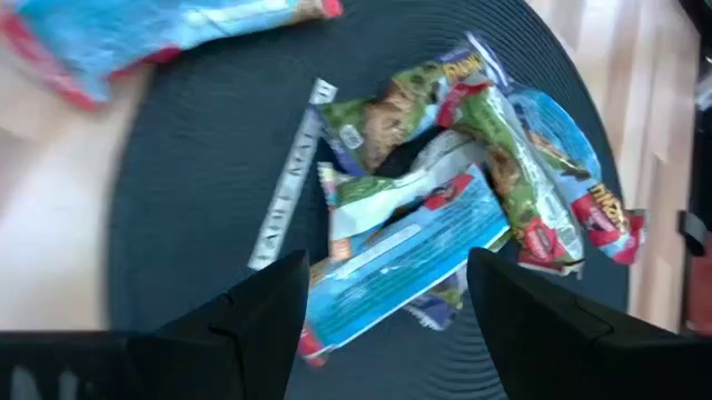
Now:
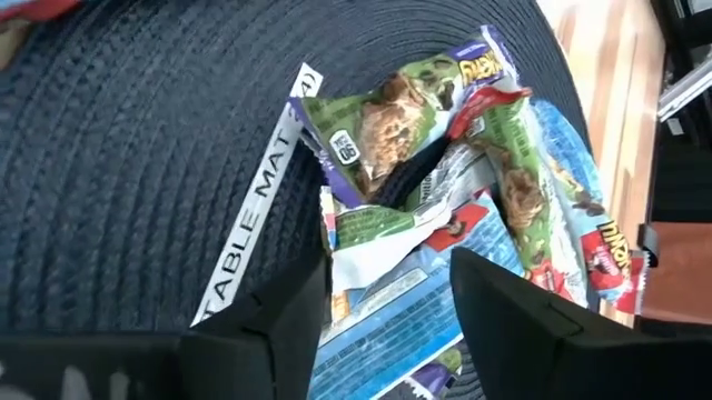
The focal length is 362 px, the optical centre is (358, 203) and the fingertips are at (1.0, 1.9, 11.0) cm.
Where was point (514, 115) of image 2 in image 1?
[483, 102]
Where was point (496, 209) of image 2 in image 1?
[483, 178]
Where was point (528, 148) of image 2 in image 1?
[499, 127]
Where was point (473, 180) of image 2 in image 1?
[462, 157]
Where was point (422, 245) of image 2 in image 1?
[419, 207]
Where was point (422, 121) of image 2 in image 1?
[411, 114]
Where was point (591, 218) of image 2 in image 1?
[580, 183]
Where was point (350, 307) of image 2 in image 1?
[353, 251]
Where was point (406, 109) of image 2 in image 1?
[397, 105]
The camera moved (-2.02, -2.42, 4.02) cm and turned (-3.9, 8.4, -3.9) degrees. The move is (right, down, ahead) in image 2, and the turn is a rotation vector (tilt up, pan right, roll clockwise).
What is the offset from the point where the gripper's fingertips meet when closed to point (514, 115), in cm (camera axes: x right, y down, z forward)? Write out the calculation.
Match in image 1: (483, 102)
Lens distortion: small
Corrected for the turn = (483, 102) rotated by (3.9, -8.4, 3.9) degrees = (435, 86)
Parallax in x = 435 - 514 = -79 px
Pixels from centre = 435 - 358 = 77 px
Depth = (focal length × move right - pixels from centre × move ahead) / parallax = (362 × (-2.02) - 77 × 4.02) / (-79) = (-731.24 - 309.54) / (-79) = -1040.78 / (-79) = 13.2 cm
Right of the camera = (x - centre x) × depth / focal length = (514 - 358) × 13.2 / 362 = 5.7 cm
Down from the camera = (y - centre y) × depth / focal length = (115 - 203) × 13.2 / 362 = -3.2 cm
From the fingertips = (right, down, depth) - fingertips = (5.7, -3.2, 13.2) - (1.0, 1.9, 11.0) = (4.7, -5.1, 2.2) cm
If I closed now, would that point be between the fingertips? no
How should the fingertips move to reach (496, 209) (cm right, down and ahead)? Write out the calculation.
Match in image 1: (483, 178)
Lens distortion: small
Corrected for the turn = (483, 178) rotated by (3.9, -8.4, 3.9) degrees = (429, 161)
Parallax in x = 429 - 496 = -67 px
Pixels from centre = 429 - 358 = 71 px
Depth = (focal length × move right - pixels from centre × move ahead) / parallax = (362 × (-2.02) - 71 × 4.02) / (-67) = (-731.24 - 285.42) / (-67) = -1016.66 / (-67) = 15.2 cm
Right of the camera = (x - centre x) × depth / focal length = (496 - 358) × 15.2 / 362 = 5.8 cm
Down from the camera = (y - centre y) × depth / focal length = (209 - 203) × 15.2 / 362 = 0.3 cm
From the fingertips = (right, down, depth) - fingertips = (5.8, 0.3, 15.2) - (1.0, 1.9, 11.0) = (4.8, -1.6, 4.2) cm
If I closed now, would that point be between the fingertips? no
